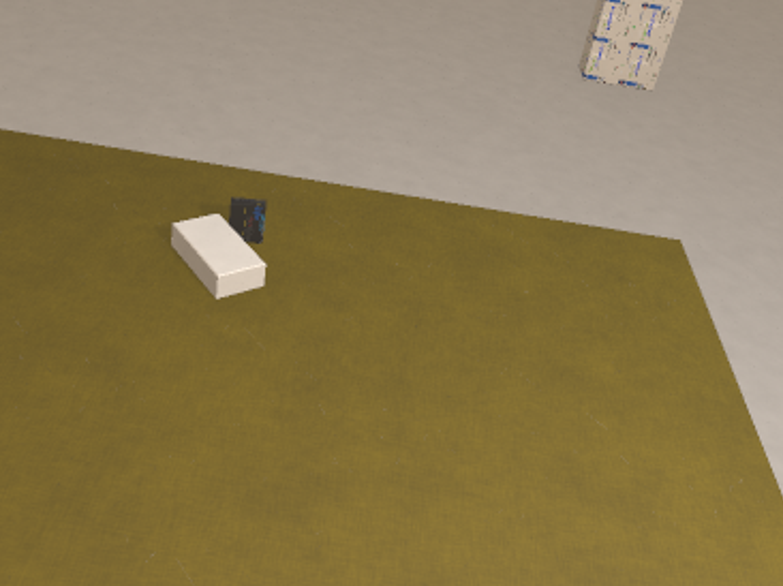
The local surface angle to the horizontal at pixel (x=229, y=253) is 0°.
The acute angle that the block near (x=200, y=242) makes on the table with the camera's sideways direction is 54°.
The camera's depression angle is 35°.
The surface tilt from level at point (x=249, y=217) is 89°.
